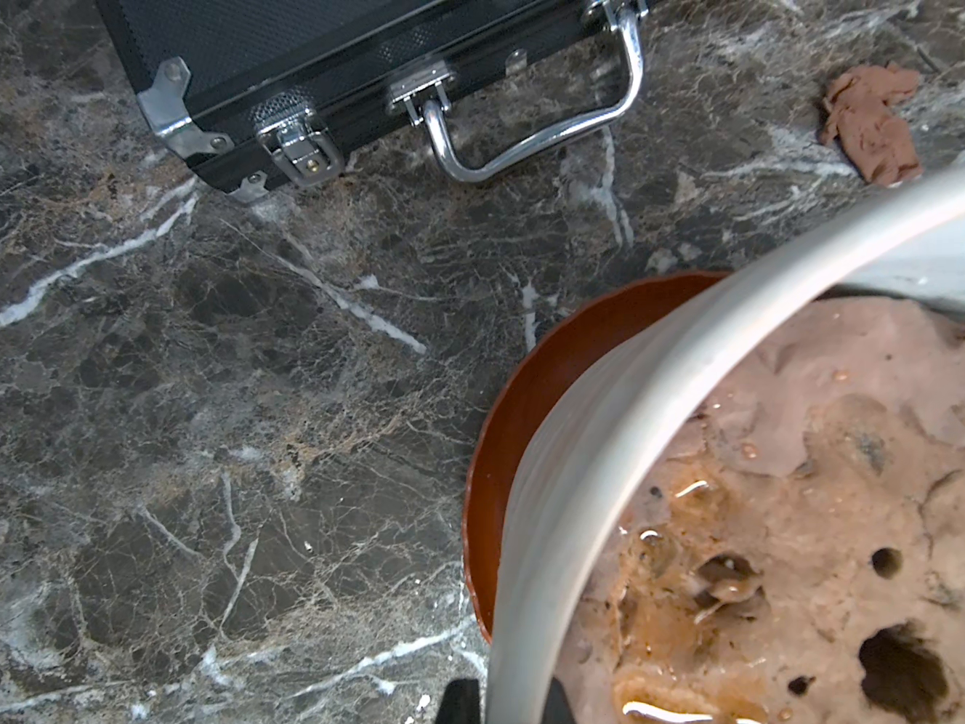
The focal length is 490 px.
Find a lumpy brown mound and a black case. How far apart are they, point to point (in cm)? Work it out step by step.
Lumpy brown mound: pixel (876, 565), depth ≈ 11.5 cm
Black case: pixel (312, 51), depth ≈ 17.8 cm
Difference in the image plane ≈ 22.3 cm
Depth difference = 17.8 - 11.5 = 6.3 cm
Total distance = √(difference in the image plane² + depth difference²) = √(22.3² + 6.3²) = 23.2 cm
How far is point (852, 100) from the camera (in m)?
0.233
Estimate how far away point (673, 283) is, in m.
0.229
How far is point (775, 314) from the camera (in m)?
0.067
